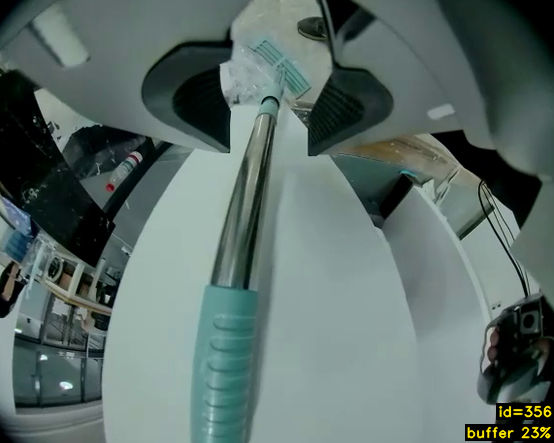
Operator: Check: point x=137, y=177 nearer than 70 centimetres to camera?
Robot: yes
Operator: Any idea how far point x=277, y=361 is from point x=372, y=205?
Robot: 95.0 centimetres
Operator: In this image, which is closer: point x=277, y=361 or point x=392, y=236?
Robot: point x=277, y=361
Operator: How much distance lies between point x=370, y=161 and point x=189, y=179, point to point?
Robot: 86.2 centimetres
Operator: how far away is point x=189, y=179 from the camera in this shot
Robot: 13.2 centimetres
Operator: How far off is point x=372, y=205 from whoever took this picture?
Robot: 79.8 centimetres
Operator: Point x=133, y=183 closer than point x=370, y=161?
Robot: yes
